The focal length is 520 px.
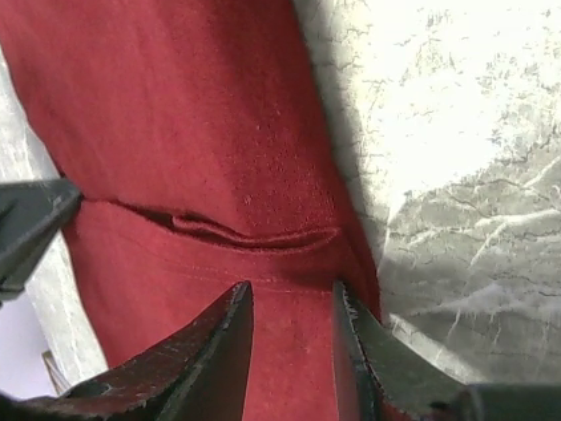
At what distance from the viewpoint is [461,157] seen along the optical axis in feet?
0.368

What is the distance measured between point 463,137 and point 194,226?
111mm

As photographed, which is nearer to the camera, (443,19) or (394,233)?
(443,19)

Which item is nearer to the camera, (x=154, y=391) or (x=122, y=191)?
(x=154, y=391)

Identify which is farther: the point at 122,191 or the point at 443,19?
the point at 122,191

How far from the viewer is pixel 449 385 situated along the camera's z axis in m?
0.072

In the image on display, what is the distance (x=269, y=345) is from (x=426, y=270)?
70 mm

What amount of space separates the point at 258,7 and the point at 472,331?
0.098 metres

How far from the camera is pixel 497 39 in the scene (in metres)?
0.097

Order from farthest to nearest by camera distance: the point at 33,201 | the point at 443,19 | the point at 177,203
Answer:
the point at 33,201
the point at 177,203
the point at 443,19

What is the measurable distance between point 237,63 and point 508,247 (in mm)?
83

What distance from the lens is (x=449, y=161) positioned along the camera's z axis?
0.115 meters

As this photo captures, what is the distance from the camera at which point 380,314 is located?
15.1 centimetres

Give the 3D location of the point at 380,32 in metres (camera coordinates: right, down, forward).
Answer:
(0.023, -0.040, 0.118)

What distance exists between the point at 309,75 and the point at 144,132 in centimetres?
9.6

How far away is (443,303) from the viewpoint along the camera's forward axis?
13.0 cm

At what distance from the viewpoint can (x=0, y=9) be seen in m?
0.301

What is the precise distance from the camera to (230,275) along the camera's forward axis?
0.183 m

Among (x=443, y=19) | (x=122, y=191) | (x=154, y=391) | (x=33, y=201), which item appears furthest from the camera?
(x=33, y=201)

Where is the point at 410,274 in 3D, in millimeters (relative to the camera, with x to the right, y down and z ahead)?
(34, 17, 136)

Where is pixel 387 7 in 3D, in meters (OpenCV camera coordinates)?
(0.023, -0.044, 0.114)

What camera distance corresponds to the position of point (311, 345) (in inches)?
6.41
